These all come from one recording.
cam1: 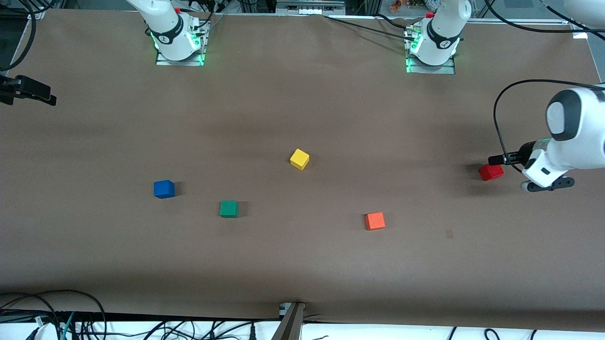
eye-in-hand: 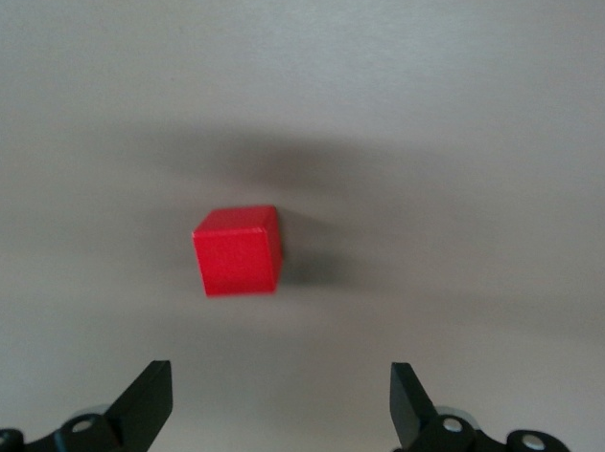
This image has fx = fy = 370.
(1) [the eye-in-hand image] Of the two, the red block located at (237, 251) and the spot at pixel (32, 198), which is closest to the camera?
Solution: The nearer one is the red block located at (237, 251).
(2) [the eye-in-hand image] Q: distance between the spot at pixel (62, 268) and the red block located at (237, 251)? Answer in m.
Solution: My estimate is 0.168 m.
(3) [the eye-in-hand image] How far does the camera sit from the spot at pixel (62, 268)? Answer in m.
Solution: 0.303 m from the camera.
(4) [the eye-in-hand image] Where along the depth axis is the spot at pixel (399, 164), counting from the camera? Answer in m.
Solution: 0.263 m.
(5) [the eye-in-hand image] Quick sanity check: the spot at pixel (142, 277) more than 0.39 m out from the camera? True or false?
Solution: False
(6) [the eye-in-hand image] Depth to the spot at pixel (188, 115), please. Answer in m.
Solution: The depth is 0.258 m.
